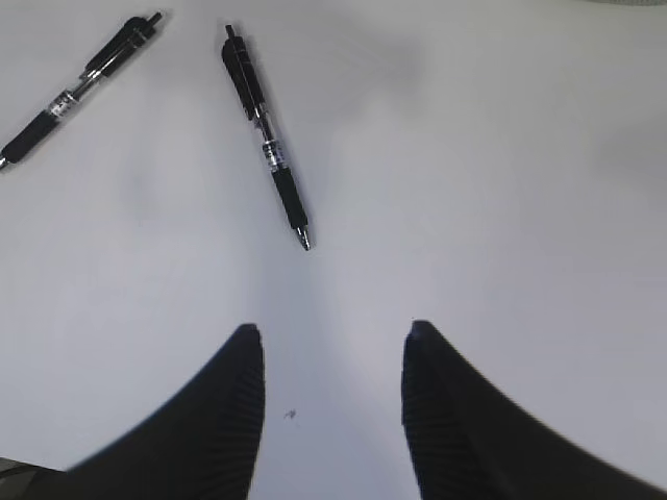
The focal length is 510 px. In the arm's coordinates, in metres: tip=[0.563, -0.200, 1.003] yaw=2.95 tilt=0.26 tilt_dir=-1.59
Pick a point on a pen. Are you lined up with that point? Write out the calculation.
Pen: pixel (235, 52)
Going straight down, the gripper lands at: (338, 213)
Error right in the picture ≈ -0.064 m
Error up in the picture ≈ 0.098 m
Picture right, in the arm's axes = (cos(yaw), sin(yaw)) = (cos(2.95), sin(2.95)) = (-0.982, 0.190)
Picture up, in the arm's axes = (-sin(yaw), cos(yaw)) = (-0.190, -0.982)
Move = error right * picture right + error up * picture up = -0.064 * (-0.982, 0.190) + 0.098 * (-0.190, -0.982) = (0.044, -0.108) m
Target = tip + move = (0.563, -0.200) + (0.044, -0.108) = (0.607, -0.308) m
Distance to move = sqrt(0.044^2 + (-0.108)^2) = 0.117 m
Lined up (within 0.02 m)? 0.117 >= 0.02, so no
